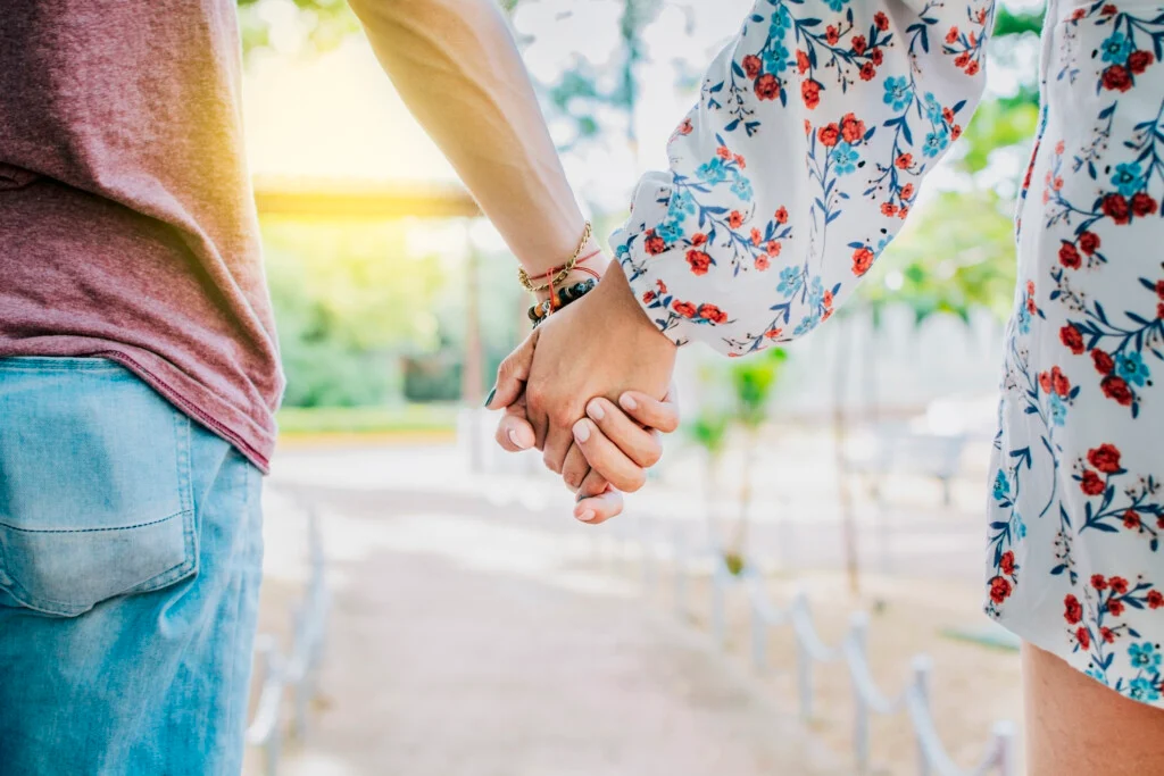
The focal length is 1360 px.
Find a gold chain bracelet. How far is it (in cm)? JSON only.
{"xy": [554, 272], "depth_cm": 102.6}
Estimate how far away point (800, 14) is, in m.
0.848
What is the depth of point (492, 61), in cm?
94.6
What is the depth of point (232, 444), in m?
0.821
